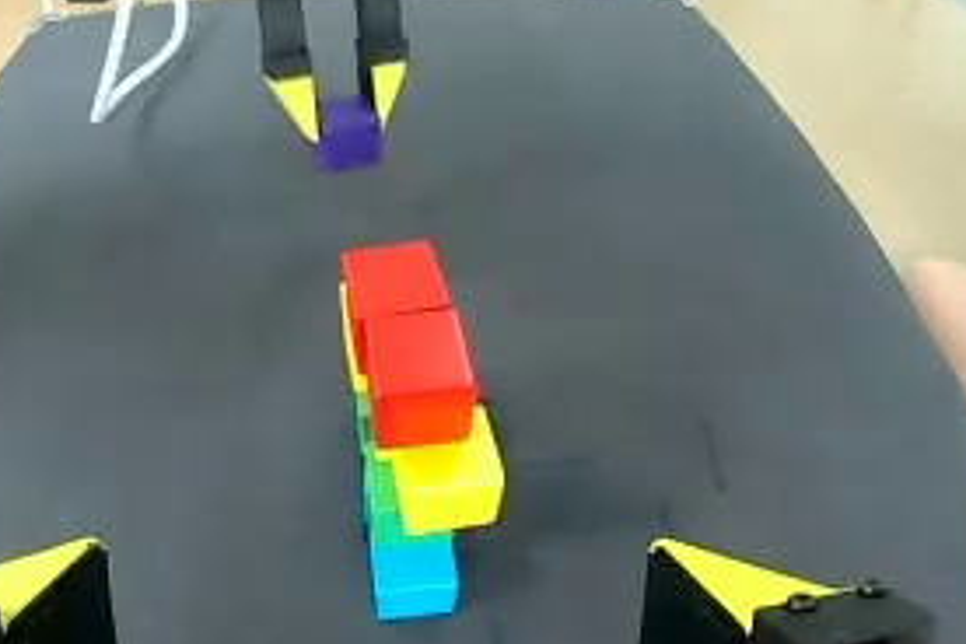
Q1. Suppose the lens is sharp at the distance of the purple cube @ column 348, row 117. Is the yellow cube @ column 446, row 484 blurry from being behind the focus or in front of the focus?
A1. in front of the focus

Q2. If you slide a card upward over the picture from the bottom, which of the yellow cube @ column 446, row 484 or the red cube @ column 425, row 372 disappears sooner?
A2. the yellow cube

